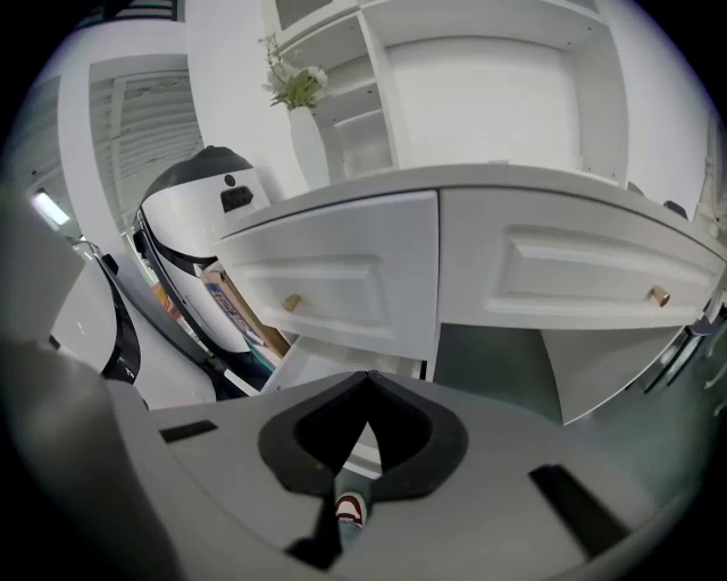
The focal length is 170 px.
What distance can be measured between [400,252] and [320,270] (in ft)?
0.32

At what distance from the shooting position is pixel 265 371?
721mm

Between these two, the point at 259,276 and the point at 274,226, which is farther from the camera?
the point at 259,276

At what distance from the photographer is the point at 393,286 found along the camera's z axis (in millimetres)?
174

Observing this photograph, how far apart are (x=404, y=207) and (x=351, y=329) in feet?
0.61

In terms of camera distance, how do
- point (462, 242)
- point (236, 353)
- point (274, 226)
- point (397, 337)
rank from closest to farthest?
1. point (462, 242)
2. point (274, 226)
3. point (397, 337)
4. point (236, 353)

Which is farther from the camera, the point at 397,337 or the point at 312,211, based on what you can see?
the point at 397,337

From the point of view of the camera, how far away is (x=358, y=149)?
56.7 cm

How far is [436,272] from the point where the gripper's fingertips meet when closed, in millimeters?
106

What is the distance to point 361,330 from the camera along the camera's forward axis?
24.3 cm

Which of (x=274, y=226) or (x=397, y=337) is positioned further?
(x=397, y=337)

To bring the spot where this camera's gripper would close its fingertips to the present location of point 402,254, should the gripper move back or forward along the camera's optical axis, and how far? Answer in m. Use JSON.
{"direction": "forward", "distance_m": 0.041}

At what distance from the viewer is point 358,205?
13.2 centimetres

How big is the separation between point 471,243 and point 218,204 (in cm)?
77.1

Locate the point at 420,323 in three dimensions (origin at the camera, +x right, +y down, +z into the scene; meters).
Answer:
(0.060, 0.039, 0.193)

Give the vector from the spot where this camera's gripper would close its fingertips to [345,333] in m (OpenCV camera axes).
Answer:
(-0.028, 0.012, 0.151)

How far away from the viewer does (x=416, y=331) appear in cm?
20.4

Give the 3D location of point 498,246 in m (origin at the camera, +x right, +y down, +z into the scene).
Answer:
(0.107, -0.036, 0.121)

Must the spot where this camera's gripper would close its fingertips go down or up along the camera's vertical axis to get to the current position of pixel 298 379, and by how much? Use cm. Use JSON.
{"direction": "down", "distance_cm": 19.8}

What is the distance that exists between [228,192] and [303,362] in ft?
2.26

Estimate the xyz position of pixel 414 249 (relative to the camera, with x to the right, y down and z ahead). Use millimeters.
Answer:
(38, -35, 141)

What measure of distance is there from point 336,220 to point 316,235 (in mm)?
30

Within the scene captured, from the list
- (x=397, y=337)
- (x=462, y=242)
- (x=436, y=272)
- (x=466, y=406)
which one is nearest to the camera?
(x=466, y=406)

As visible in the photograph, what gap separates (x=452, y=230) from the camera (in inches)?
4.95

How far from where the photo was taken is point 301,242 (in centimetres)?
17.6

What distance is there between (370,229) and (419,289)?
0.244 ft

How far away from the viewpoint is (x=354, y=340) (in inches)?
10.35
